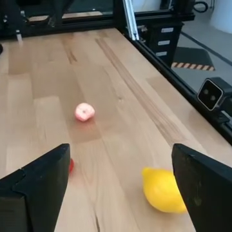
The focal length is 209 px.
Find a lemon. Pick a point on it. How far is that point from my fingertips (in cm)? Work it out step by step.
Where the fingertips would meet: at (119, 154), depth ~ 11.0 cm
Lemon: at (162, 190), depth ~ 22.4 cm
Ahead = object depth - fingertip depth = 22.4 - 11.0 = 11.4 cm
Right of the fingertips ~ 5.8 cm
Down from the fingertips ~ 5.9 cm
Distance = sqrt(ahead**2 + right**2 + down**2) = sqrt(11.4**2 + 5.8**2 + 5.9**2) = 14.1 cm
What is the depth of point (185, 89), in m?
0.417
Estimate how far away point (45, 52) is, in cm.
53.3
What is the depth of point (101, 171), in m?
0.280
